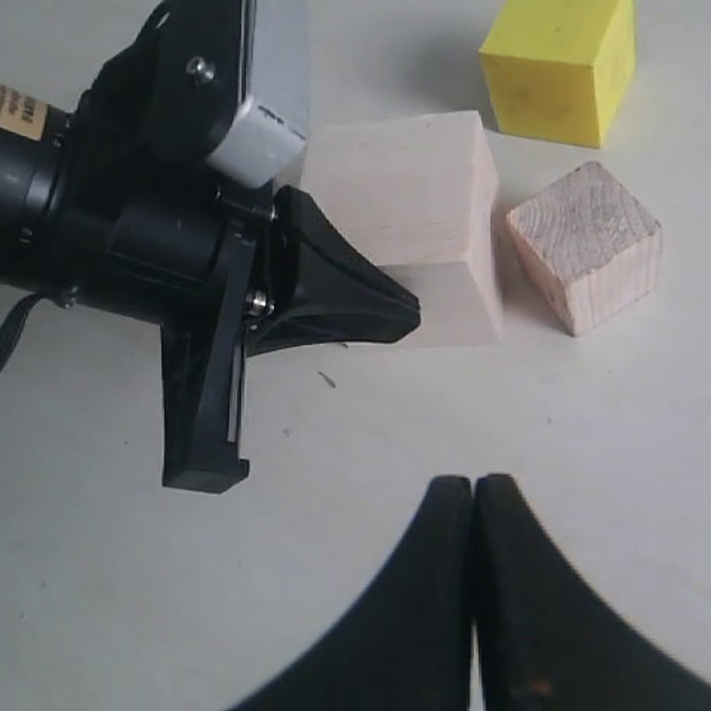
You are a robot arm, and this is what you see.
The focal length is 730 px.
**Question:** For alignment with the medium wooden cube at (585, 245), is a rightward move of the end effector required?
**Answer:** yes

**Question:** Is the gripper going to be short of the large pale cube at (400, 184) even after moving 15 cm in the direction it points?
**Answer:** yes

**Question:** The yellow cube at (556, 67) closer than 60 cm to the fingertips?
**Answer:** yes

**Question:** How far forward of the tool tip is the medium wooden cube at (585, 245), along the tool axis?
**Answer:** about 8.0 in

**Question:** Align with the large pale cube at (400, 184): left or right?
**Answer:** left

